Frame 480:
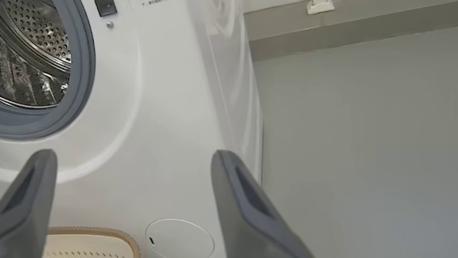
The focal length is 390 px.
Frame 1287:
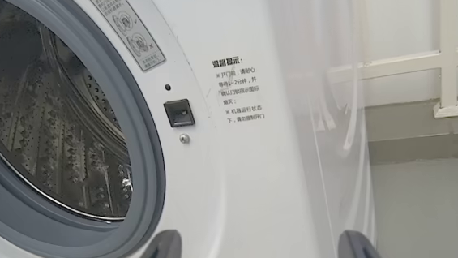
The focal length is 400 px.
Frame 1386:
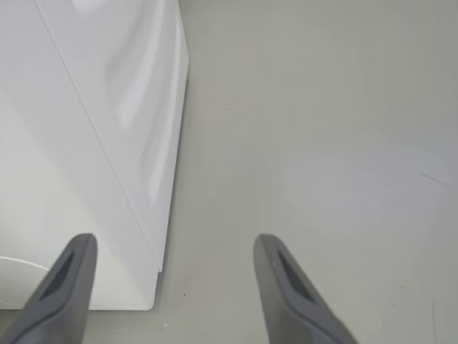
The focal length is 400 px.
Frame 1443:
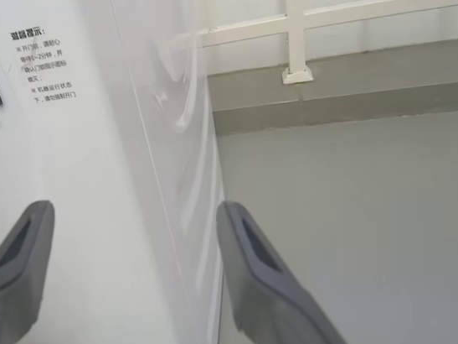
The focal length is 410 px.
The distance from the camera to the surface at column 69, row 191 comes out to 25.8 cm.
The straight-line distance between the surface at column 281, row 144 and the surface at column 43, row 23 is 76.7 cm.
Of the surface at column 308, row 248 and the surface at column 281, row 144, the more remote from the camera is the surface at column 281, row 144.
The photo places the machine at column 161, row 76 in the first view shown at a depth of 41.8 cm.
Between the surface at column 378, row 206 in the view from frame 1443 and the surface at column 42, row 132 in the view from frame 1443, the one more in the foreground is the surface at column 42, row 132 in the view from frame 1443.
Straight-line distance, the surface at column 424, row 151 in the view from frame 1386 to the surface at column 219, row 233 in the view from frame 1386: 22.4 cm.
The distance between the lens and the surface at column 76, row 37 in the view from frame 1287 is 30.9 cm.
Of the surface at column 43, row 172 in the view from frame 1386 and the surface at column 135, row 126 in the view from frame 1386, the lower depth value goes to the surface at column 43, row 172 in the view from frame 1386.
